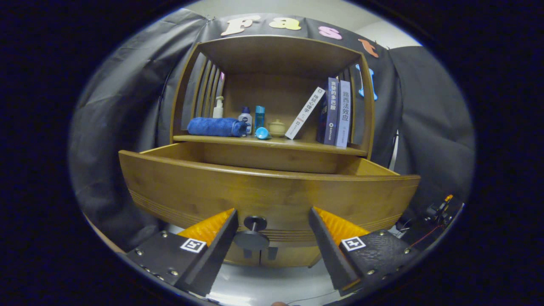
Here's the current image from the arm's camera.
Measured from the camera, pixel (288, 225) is 15.3 centimeters away.
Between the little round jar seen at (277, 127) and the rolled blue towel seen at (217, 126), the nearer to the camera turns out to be the rolled blue towel.
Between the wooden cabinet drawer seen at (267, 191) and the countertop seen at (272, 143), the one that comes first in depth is the wooden cabinet drawer.
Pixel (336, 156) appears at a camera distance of 43.5 centimeters.
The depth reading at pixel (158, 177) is 14.3 centimeters.
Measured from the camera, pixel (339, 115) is 38.0 centimeters away.
